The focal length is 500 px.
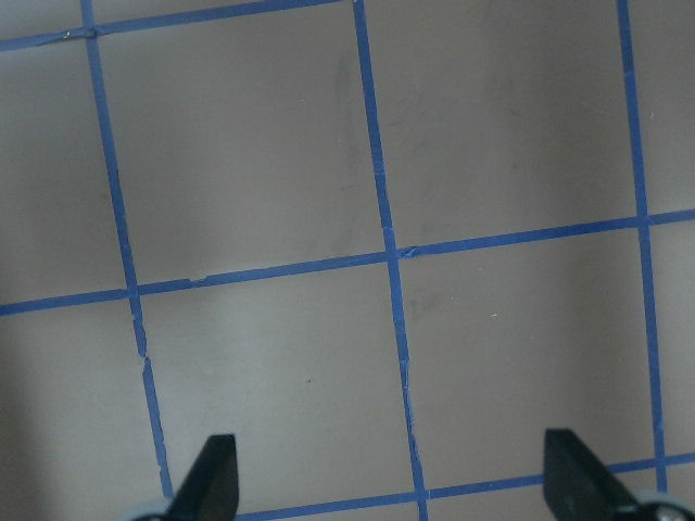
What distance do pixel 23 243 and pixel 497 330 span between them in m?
0.45

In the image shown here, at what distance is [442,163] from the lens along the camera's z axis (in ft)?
1.51

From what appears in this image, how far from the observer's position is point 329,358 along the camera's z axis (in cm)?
47.4

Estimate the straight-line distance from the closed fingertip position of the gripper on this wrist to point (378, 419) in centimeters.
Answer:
33.2

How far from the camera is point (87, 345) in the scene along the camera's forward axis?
47.1cm

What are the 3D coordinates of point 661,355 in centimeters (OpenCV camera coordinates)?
(29.6, 8.8, 47.6)

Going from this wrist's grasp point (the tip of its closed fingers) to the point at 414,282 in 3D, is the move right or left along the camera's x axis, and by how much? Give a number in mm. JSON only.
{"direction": "right", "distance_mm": 49}

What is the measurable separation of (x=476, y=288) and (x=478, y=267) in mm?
19

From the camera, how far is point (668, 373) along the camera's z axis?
477 mm

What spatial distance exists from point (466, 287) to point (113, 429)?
35.9cm

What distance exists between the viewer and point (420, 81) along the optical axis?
0.46m

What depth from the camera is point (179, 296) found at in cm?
46.9

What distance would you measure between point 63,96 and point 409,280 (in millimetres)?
358

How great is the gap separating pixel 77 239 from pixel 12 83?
152mm

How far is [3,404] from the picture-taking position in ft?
1.56

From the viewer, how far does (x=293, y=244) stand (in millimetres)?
466

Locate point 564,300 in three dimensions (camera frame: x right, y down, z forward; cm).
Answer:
(20.1, 3.5, 47.2)

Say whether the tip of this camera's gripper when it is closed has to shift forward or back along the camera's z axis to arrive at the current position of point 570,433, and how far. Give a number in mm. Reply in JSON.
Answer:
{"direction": "back", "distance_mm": 20}

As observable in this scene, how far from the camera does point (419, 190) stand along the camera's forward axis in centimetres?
46.3

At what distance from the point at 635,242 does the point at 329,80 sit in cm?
32.0

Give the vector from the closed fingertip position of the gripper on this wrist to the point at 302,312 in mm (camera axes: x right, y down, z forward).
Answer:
(-56, -11, 311)

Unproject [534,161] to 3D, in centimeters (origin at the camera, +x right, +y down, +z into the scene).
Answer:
(17.0, -9.3, 46.2)
